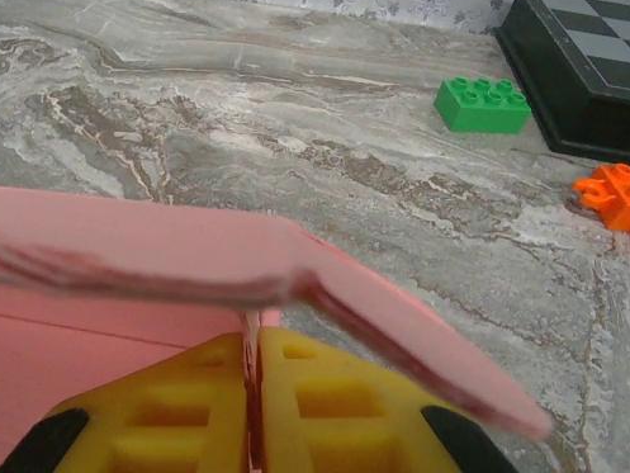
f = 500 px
Is it accurate to tell a viewer of this photo that the orange toy at pixel (617, 190) sits on the left side of the green Duplo brick at pixel (473, 105)?
Answer:
No.
A person stands opposite the camera, facing it. Is 'reach right from the orange toy at pixel (617, 190)' the right advice for getting the green Duplo brick at pixel (473, 105)?
Answer:
Yes.
